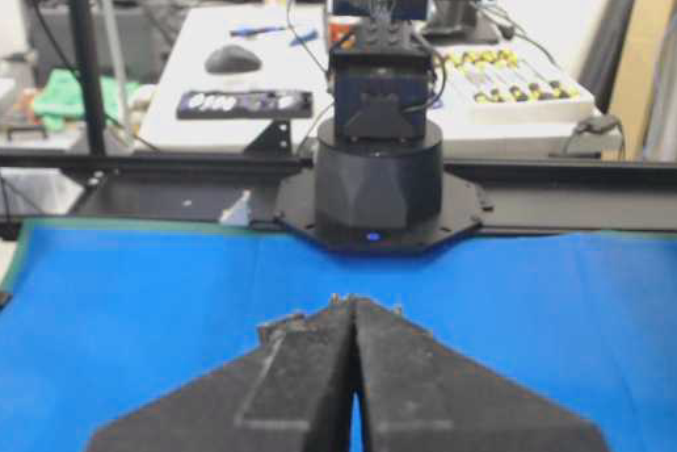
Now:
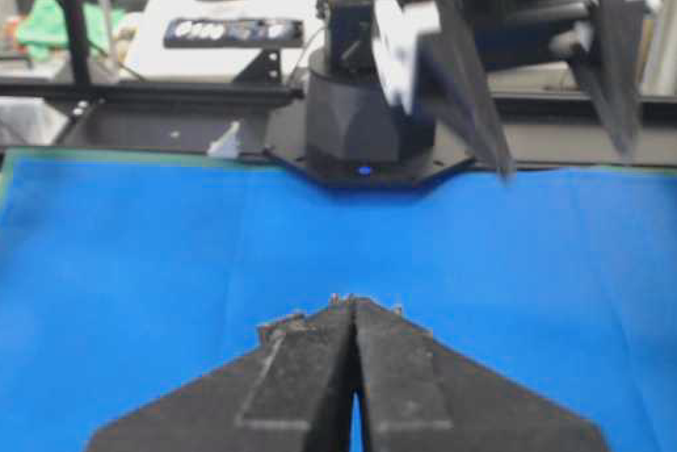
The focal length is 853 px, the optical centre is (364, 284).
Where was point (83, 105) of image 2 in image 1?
[98, 175]
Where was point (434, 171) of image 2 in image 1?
[442, 237]
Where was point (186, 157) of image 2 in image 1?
[198, 225]
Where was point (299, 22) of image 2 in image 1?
[309, 94]
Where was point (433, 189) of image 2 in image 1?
[442, 254]
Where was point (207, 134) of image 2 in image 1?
[219, 203]
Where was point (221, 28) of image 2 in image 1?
[232, 100]
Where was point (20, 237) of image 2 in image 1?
[35, 304]
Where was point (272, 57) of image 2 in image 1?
[282, 127]
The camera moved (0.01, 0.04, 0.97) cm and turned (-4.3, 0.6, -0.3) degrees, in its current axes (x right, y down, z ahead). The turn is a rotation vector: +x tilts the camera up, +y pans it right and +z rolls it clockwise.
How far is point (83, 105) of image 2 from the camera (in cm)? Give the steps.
In image 1: (98, 175)
Lens distortion: small
Corrected for the turn = (98, 175) rotated by (4.3, -0.6, 0.3) degrees = (85, 107)
Disparity in x = 85 − 83 = 2 px, too small to triangulate
Depth by eye ≈ 90.9 cm
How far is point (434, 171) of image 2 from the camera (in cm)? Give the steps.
In image 1: (442, 237)
Lens distortion: small
Corrected for the turn = (442, 237) rotated by (4.3, -0.6, 0.3) degrees = (434, 173)
Disparity in y = 173 − 171 = 2 px, too small to triangulate
Depth by eye ≈ 77.5 cm
